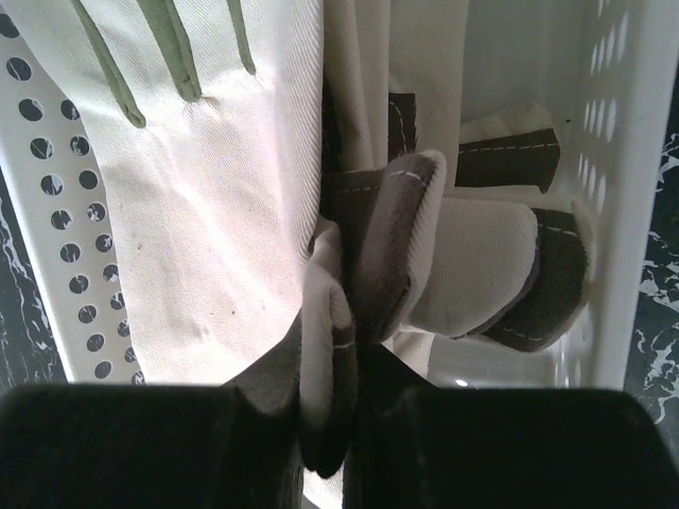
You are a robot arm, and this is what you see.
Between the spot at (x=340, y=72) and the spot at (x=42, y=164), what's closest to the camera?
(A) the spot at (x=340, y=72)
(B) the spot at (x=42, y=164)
(A) the spot at (x=340, y=72)
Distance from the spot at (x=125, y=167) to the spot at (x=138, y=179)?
0.7 cm
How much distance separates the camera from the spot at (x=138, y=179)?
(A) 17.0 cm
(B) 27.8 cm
(A) 17.0 cm
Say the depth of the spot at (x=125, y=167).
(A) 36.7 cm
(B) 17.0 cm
(B) 17.0 cm
